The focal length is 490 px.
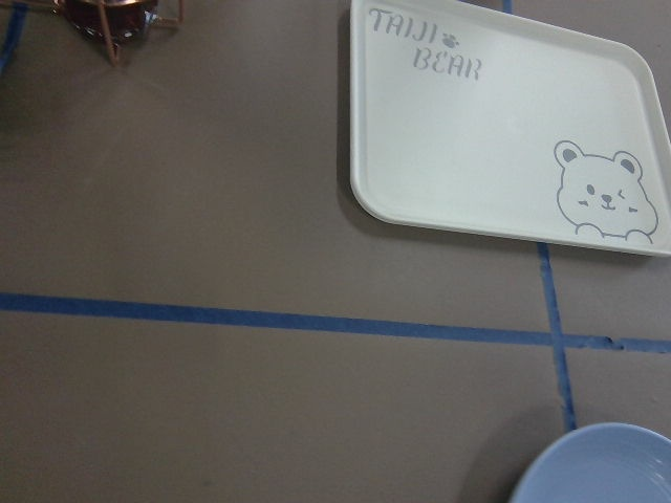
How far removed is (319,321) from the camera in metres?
0.321

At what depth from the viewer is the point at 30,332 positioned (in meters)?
0.274

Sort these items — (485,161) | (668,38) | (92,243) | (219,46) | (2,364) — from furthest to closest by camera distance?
(668,38), (485,161), (219,46), (92,243), (2,364)

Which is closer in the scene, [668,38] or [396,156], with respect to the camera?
[396,156]

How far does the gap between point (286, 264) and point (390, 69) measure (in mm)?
194

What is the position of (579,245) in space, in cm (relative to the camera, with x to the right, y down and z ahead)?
(19.4, -0.7, 38.9)

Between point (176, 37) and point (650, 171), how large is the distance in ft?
1.395

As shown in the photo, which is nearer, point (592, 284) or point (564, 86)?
point (592, 284)

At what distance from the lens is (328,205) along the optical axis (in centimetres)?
34.9

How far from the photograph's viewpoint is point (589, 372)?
0.364 meters

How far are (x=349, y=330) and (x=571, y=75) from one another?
33.5 cm

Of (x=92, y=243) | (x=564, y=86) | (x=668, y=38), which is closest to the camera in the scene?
(x=92, y=243)

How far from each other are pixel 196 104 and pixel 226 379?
0.634 feet

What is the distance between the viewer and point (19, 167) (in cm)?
30.1

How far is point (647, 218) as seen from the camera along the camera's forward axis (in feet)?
1.400

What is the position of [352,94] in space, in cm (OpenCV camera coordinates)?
(1.3, -12.4, 37.7)

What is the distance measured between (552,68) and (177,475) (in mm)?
454

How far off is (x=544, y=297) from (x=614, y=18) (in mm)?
341

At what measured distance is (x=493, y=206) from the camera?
15.19 inches

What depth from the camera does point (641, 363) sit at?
1.242 feet

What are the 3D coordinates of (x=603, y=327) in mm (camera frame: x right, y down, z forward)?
(208, 57, 380)

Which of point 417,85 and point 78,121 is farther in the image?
point 417,85

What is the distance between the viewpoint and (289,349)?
1.015ft
